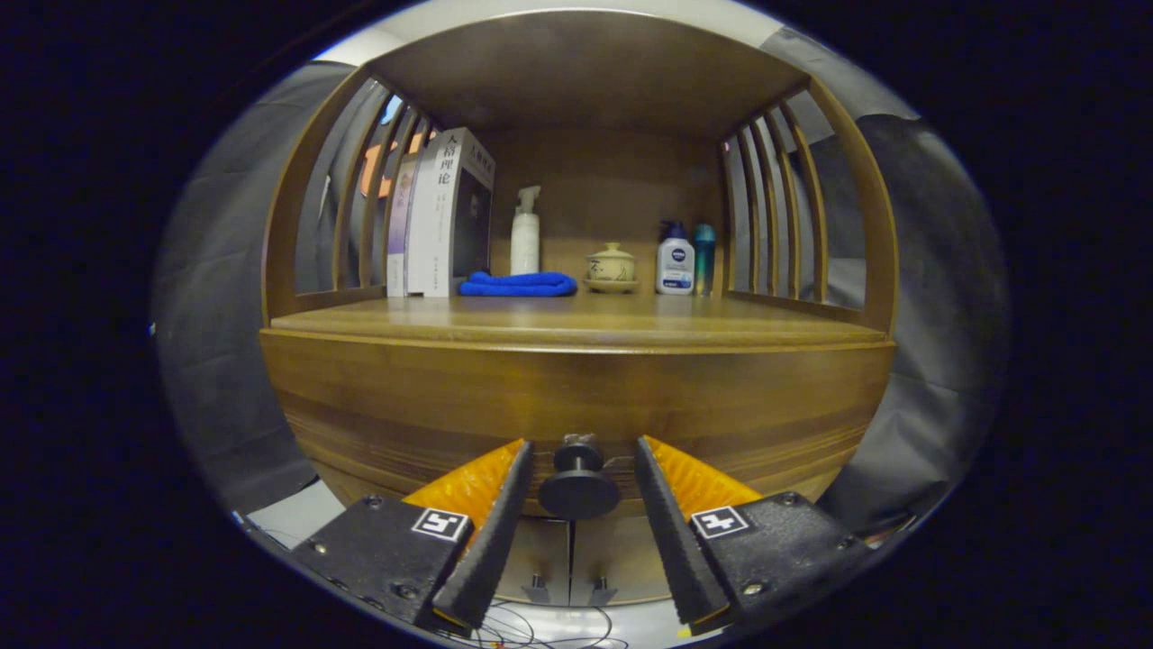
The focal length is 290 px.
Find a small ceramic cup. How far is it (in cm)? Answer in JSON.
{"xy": [610, 264], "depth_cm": 39.8}
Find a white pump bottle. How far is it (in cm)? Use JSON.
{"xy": [526, 222], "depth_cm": 41.9}
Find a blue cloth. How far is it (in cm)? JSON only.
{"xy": [538, 285], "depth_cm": 33.8}
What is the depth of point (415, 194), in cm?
29.3
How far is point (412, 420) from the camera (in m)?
0.139
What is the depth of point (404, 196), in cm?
29.3
